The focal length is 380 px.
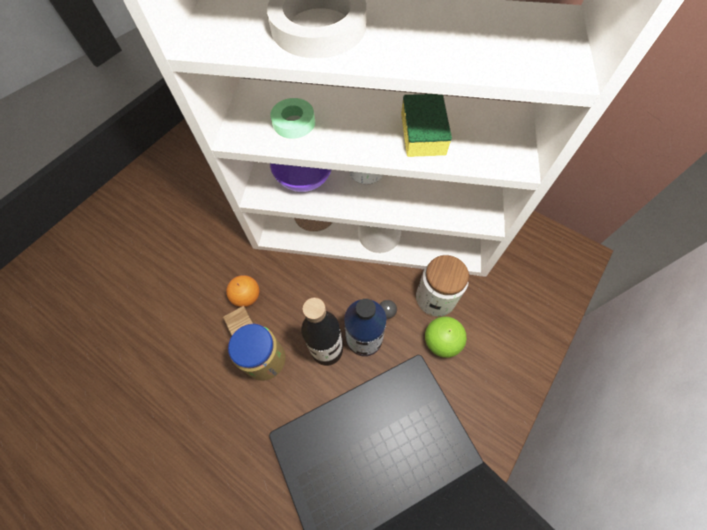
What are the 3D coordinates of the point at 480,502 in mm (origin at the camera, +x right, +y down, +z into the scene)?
(183, 343, 552)

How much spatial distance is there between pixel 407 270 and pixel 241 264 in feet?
1.15

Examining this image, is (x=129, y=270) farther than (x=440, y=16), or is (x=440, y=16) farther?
(x=129, y=270)

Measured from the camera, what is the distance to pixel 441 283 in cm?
64.8

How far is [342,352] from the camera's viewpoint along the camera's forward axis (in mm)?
716

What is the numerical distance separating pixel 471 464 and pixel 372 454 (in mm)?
162

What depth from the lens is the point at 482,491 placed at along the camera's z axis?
568 millimetres

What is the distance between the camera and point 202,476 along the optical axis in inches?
24.87

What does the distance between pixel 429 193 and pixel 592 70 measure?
31.4cm

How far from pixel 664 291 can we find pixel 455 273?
0.42 meters

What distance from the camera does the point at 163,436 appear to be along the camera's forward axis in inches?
25.96

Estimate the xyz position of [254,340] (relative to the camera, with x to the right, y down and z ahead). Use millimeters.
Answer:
(-161, 122, 617)

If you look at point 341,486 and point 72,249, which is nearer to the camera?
point 341,486

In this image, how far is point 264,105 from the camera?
0.59 metres

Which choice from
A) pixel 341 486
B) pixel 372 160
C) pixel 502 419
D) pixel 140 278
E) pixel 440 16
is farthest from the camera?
pixel 140 278

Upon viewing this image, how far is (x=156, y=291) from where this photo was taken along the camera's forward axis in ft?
2.56

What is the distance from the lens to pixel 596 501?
550 mm
